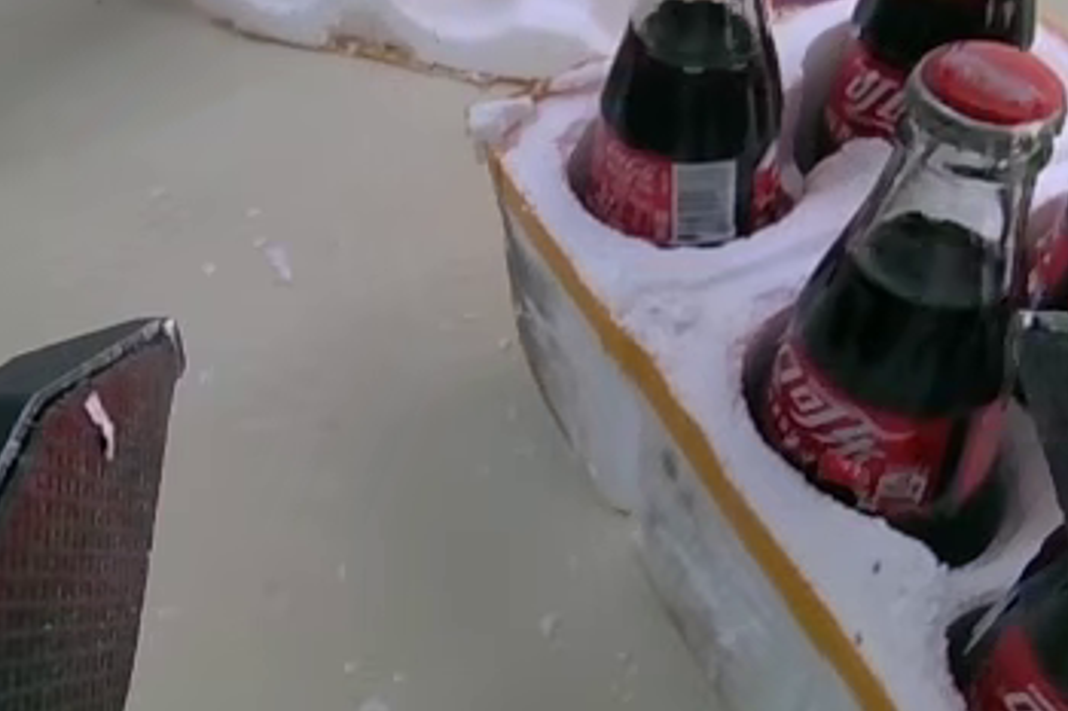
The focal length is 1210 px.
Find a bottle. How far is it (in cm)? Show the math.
Position in the image: (883, 386)
Opposite edges: (863, 506), (934, 54)
Apparent span = sqrt((934 - 863)^2 + (506 - 54)^2) = 458 px
True span: about 9.4 cm
Depth = focal length * true span / apparent span = 1210 * 9.4 / 458 = 24.8 cm
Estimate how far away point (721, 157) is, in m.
0.299
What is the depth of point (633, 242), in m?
0.309
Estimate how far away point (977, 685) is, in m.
0.218
